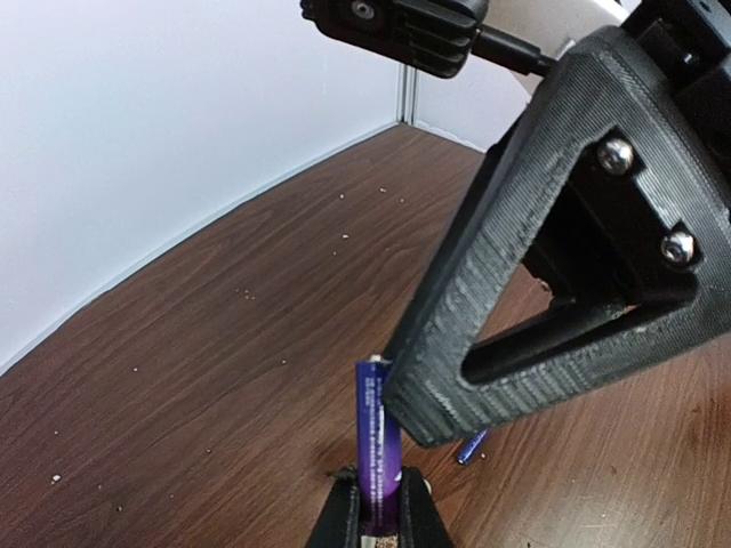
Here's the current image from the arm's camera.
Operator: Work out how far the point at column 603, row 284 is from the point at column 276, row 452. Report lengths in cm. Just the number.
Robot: 26.8
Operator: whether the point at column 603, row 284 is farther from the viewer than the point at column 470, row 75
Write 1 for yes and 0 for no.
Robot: 0
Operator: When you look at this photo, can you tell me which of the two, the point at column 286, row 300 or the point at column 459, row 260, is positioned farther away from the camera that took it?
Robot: point at column 286, row 300
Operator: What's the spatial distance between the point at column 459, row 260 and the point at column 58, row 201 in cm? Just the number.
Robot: 44.8
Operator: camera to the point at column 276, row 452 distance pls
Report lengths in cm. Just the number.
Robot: 28.0
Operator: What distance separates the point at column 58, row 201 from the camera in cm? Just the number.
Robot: 31.5
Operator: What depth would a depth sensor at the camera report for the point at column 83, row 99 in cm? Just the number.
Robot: 28.6
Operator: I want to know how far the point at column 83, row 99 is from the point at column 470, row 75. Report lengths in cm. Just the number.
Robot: 59.5
